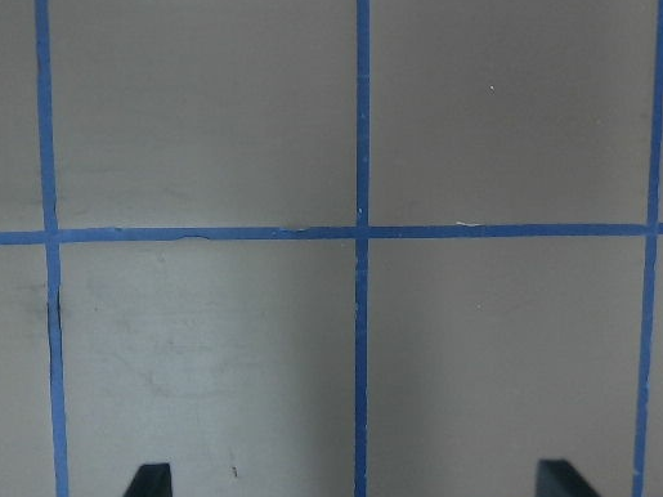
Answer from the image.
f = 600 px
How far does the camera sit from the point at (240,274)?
0.468 meters.
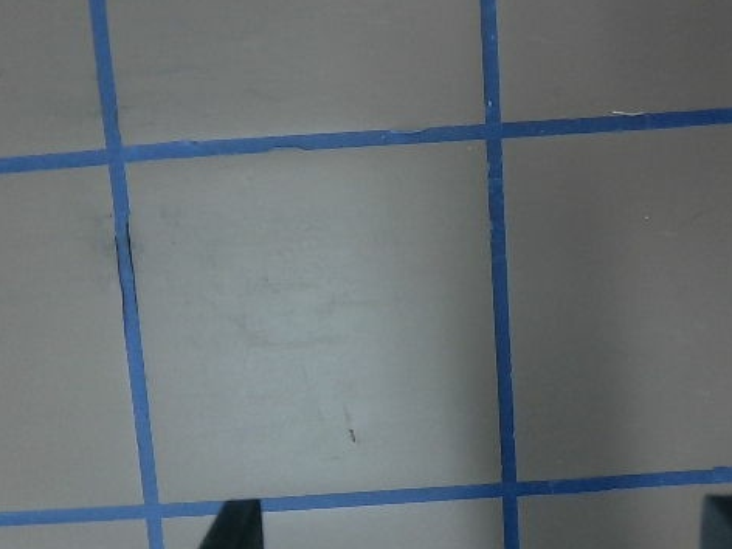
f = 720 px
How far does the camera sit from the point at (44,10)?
0.458 meters.
